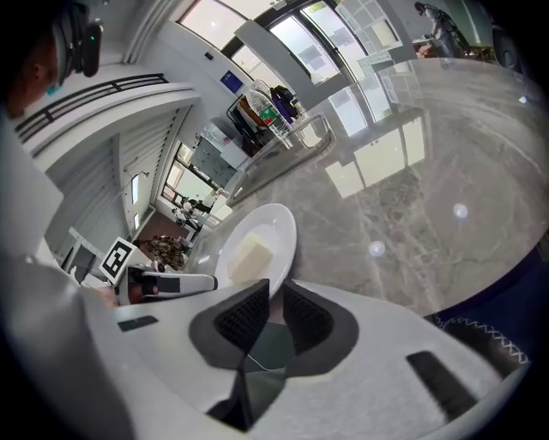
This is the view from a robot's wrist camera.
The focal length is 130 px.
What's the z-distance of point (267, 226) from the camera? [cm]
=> 16.5 cm
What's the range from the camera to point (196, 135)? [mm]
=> 2490 mm
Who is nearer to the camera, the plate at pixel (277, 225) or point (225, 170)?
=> The plate at pixel (277, 225)
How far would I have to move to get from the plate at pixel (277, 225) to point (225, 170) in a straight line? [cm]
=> 345.2 cm
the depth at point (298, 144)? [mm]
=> 286 mm
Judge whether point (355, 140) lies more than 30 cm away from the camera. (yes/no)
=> No
